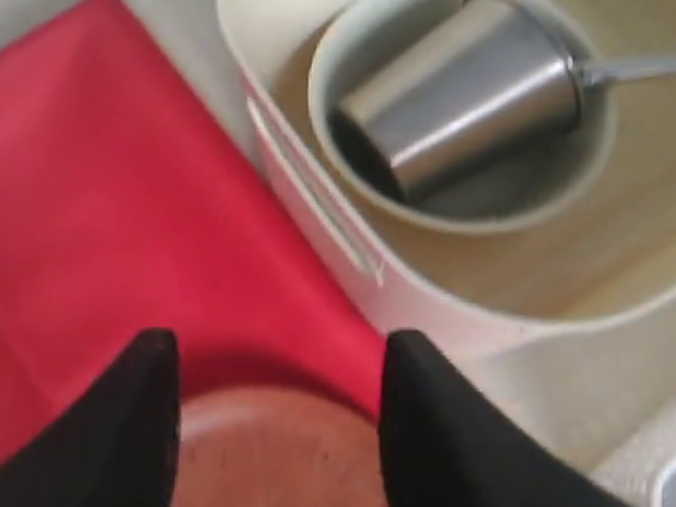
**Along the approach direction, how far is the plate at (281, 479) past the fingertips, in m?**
0.139

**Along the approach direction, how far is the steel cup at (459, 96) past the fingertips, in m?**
0.189

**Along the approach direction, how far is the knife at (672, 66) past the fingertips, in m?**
0.263

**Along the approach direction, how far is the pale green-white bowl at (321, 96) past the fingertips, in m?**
0.208

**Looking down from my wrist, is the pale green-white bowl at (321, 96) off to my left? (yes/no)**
No.

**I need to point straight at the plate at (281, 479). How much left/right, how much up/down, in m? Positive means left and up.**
[-0.004, -0.148]

